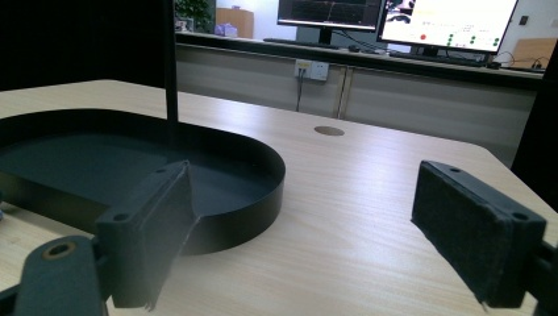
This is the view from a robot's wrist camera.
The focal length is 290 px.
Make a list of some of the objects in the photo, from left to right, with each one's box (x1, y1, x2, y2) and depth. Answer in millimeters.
black oval tray: [0, 109, 286, 254]; 270 mm
white power outlet: [295, 59, 312, 79]; 1404 mm
white power outlet: [311, 62, 329, 80]; 1386 mm
computer monitor: [378, 0, 517, 55]; 1421 mm

